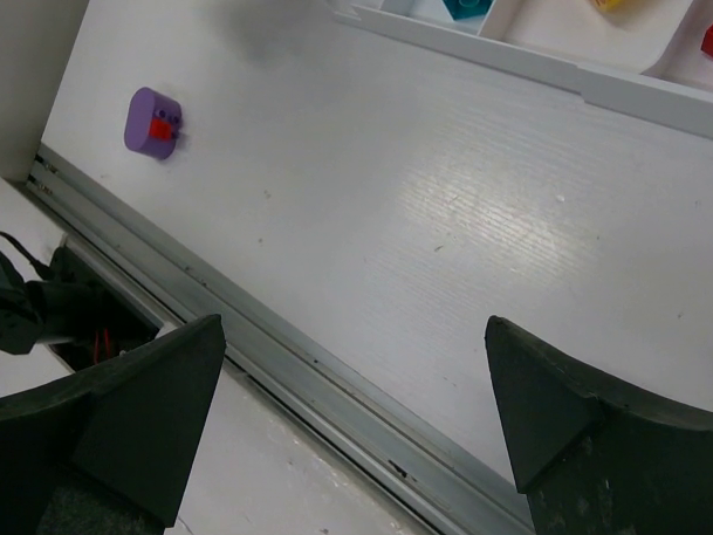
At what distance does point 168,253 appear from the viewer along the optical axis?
1.521 feet

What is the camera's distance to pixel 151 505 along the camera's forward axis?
104mm

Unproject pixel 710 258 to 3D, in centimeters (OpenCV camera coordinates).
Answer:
(19.0, -0.5, 23.8)

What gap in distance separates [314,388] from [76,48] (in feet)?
1.741

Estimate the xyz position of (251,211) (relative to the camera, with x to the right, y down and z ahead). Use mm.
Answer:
(-92, -49, 406)

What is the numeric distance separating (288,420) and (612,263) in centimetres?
26.2

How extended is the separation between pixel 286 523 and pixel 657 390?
276 mm

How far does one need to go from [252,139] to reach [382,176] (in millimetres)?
140

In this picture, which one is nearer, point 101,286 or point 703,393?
point 703,393

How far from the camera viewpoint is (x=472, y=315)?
0.985 feet

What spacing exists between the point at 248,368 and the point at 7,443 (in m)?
0.349

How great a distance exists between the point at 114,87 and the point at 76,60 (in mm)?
101

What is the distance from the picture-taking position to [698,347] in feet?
0.778

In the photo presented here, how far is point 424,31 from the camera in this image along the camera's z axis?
1.008 ft

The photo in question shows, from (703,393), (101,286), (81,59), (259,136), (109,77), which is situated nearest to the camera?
(703,393)

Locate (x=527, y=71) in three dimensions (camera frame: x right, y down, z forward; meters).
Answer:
(0.108, -0.123, 0.284)

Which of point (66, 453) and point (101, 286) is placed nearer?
point (66, 453)

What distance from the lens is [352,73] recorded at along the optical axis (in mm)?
365

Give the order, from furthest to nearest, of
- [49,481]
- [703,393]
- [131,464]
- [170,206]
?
[170,206]
[703,393]
[131,464]
[49,481]

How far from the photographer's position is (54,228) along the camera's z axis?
554 mm

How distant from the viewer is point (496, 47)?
274mm

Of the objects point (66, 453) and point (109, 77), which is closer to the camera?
point (66, 453)

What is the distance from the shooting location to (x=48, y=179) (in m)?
0.609
